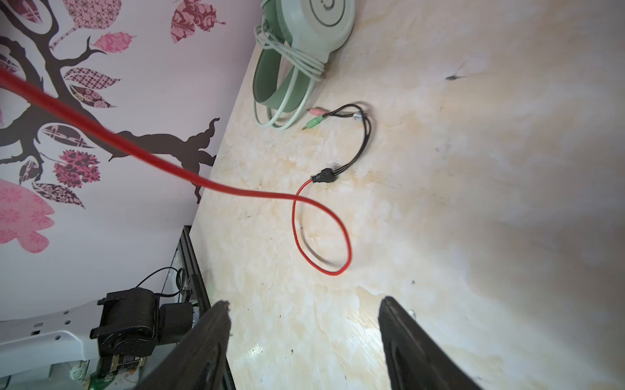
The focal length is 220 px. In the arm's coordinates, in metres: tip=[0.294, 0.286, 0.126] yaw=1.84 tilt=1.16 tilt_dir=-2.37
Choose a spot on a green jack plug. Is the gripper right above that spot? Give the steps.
Green jack plug: at (313, 122)
Going straight down, the gripper lands at: (413, 306)
Offset right in the picture ≈ -0.080 m
Offset up in the picture ≈ 0.207 m
Picture right, in the arm's axes = (cos(yaw), sin(yaw)) = (cos(1.84), sin(1.84)) = (-0.266, 0.964)
Picture up, in the arm's axes = (-sin(yaw), cos(yaw)) = (-0.964, -0.266)
Move = offset right × picture right + offset up × picture up = -0.080 × (-0.266, 0.964) + 0.207 × (-0.964, -0.266) = (-0.178, -0.132) m
Target = tip + move = (0.294, 0.286) + (-0.178, -0.132) = (0.116, 0.154) m
Length of the move = √((-0.178)² + (-0.132)²) = 0.222 m
Lined up (within 0.02 m)? 0.222 ≥ 0.02, so no
